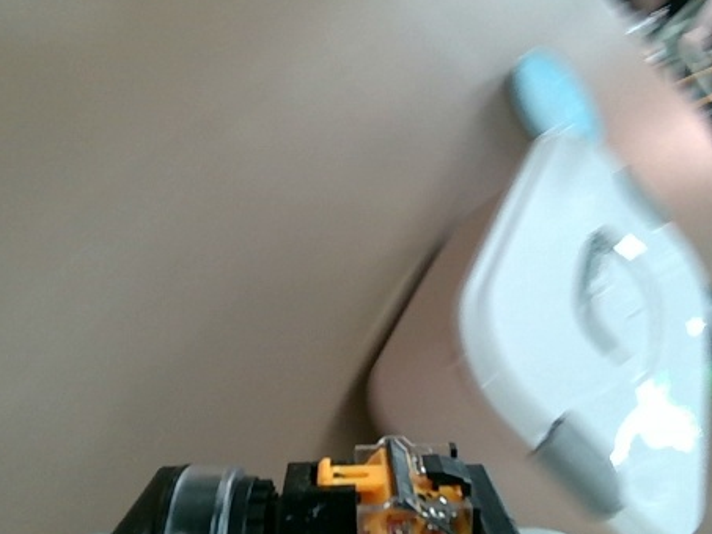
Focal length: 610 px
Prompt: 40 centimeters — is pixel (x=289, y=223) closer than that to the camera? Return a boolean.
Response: false

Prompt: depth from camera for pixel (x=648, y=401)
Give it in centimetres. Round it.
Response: 42

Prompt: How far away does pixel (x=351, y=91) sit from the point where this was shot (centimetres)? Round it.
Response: 65

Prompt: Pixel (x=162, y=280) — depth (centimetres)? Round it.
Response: 43

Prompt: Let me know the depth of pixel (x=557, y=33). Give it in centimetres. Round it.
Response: 111

